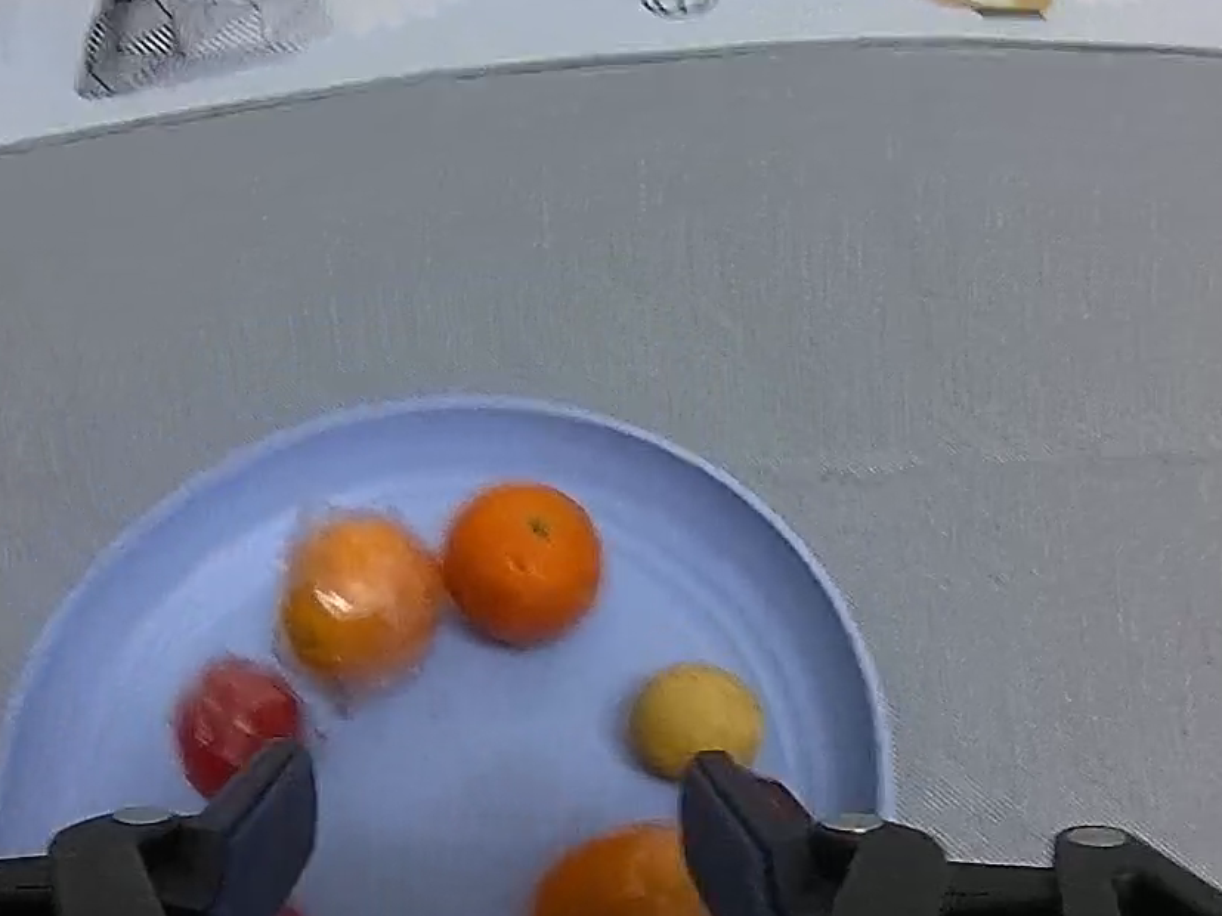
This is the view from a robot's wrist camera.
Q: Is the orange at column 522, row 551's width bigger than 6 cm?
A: No.
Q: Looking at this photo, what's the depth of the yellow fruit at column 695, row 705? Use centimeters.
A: Around 22.9 cm.
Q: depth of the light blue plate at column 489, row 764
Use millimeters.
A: Around 248 mm.
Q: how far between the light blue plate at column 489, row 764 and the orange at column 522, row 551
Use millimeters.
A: Around 49 mm.
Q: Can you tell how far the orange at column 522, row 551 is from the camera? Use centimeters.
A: Around 24.7 cm.
